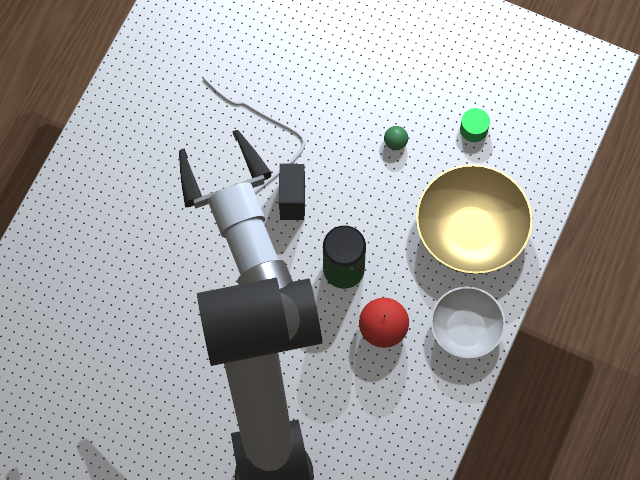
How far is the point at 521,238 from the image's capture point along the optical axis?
2429mm

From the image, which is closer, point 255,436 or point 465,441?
point 255,436

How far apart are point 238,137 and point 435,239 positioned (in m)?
0.461

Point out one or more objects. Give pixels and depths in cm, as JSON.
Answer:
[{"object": "can", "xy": [344, 256], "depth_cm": 232.3}]

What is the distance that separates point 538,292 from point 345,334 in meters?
0.904

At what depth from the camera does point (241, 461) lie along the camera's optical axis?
6.995ft

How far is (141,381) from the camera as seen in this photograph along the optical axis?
7.832 ft

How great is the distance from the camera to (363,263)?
7.769 feet

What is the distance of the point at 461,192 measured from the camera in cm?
247.4

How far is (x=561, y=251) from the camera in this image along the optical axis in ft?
10.628

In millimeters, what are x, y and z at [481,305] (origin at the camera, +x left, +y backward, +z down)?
(-254, -2410, 103)

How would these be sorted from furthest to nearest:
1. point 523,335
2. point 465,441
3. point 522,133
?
point 523,335
point 522,133
point 465,441

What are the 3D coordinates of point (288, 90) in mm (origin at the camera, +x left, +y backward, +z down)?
(52, -2548, -249)

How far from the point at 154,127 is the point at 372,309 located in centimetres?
49.1

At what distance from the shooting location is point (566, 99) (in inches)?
99.93

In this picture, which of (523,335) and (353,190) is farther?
(523,335)

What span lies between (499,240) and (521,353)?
76.3cm

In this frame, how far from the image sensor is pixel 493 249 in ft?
8.031
